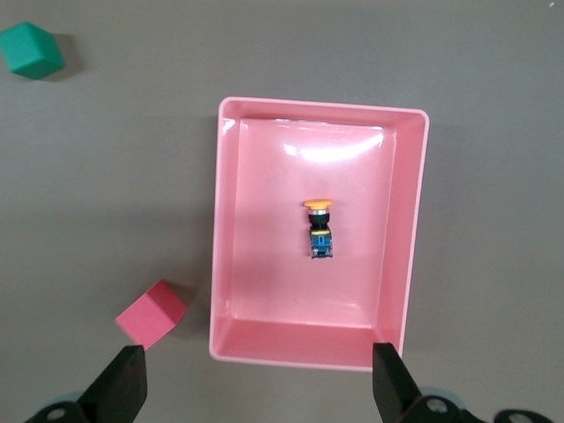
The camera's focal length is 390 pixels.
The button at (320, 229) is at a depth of 51.8 centimetres.
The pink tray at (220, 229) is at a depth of 48.5 centimetres.
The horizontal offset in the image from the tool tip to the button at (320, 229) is 6.2 centimetres right.
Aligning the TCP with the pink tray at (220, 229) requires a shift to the left.
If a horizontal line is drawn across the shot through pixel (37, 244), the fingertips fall below it.
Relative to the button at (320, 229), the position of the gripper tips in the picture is lower.
